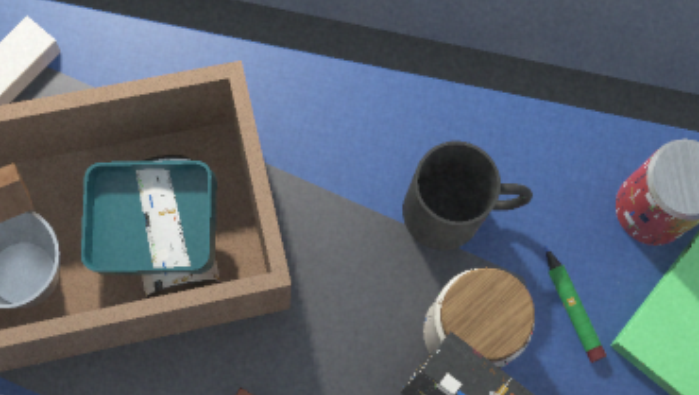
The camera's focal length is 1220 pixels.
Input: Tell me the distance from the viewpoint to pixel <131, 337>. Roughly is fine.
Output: About 1072 millimeters.
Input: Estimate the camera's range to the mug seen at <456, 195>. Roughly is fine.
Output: About 1152 millimeters.
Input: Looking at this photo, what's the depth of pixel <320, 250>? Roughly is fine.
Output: About 1134 millimeters.
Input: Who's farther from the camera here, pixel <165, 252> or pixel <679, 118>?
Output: Pixel <679, 118>.
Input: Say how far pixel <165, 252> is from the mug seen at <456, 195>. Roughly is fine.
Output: About 282 millimeters.
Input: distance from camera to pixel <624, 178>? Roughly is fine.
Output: About 1171 millimeters.
